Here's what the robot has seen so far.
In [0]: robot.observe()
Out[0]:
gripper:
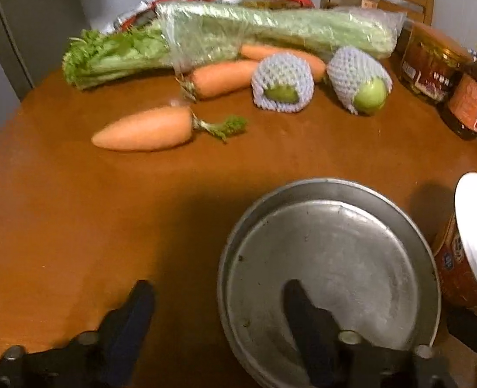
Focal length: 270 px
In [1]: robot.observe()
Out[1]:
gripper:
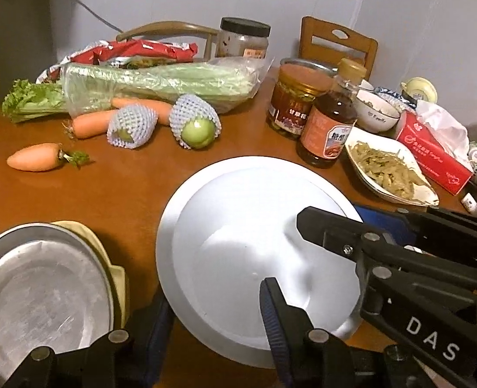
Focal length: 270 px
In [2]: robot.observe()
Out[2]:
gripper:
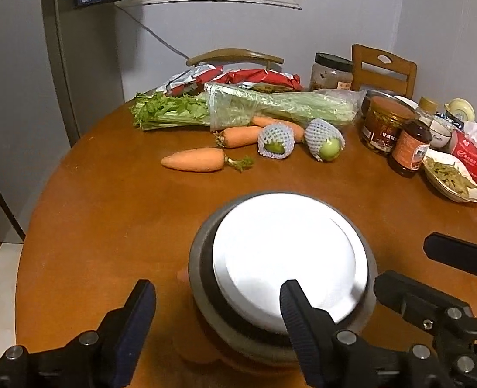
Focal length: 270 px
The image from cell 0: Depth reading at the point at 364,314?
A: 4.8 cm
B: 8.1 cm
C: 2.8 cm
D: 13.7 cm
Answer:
D: 13.7 cm
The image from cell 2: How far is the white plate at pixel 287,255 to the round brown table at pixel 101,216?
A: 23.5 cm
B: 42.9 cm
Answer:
A: 23.5 cm
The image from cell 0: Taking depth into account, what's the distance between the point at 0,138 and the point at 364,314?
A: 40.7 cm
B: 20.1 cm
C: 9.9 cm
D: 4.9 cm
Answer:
A: 40.7 cm
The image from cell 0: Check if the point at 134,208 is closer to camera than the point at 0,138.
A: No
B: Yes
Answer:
B: Yes
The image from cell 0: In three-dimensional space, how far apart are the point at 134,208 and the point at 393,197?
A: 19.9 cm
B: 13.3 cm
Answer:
A: 19.9 cm
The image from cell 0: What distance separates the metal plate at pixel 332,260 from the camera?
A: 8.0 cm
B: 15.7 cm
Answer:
B: 15.7 cm
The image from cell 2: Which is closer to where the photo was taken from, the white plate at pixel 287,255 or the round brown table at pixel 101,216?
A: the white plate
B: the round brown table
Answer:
A: the white plate
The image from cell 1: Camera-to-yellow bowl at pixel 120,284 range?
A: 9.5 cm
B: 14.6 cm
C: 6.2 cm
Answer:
B: 14.6 cm
